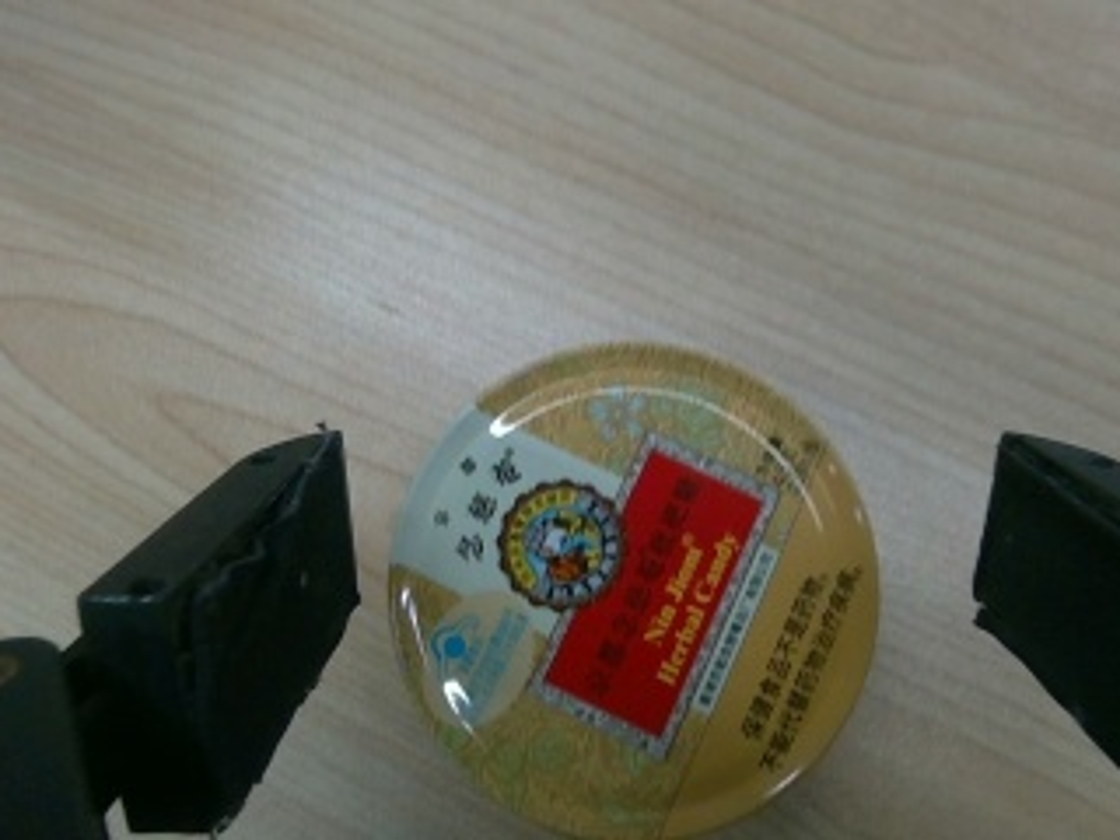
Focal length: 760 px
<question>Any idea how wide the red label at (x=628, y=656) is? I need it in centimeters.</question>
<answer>1.4 cm</answer>
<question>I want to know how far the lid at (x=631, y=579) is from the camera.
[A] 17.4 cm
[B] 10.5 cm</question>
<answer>[B] 10.5 cm</answer>
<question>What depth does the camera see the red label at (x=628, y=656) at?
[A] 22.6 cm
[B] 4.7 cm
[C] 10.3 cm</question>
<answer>[C] 10.3 cm</answer>
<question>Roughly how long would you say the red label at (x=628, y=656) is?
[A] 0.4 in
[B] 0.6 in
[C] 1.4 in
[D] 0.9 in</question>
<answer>[C] 1.4 in</answer>
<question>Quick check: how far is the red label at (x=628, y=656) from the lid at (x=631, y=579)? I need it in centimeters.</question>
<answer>1.0 cm</answer>
